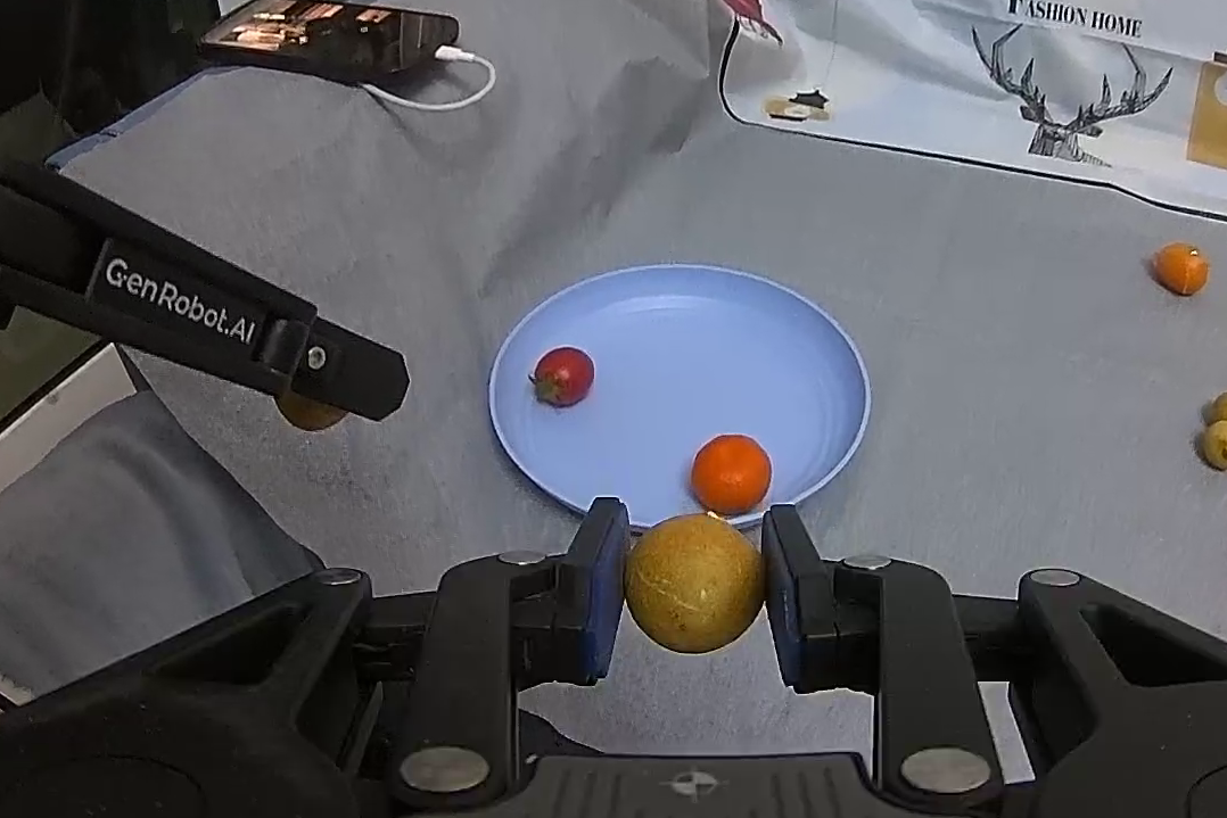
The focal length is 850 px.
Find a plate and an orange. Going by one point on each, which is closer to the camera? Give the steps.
Plate: pixel (694, 353), depth ≈ 48.7 cm
Orange: pixel (733, 471), depth ≈ 39.2 cm
Comparison: 39.2 < 48.7
Closer to the camera: orange
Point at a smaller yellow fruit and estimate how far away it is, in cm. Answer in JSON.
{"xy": [1219, 445], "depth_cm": 41.4}
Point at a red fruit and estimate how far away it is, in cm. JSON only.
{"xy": [562, 378], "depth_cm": 44.5}
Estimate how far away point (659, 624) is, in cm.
11.7
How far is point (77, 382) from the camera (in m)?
0.961
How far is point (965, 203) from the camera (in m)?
0.632
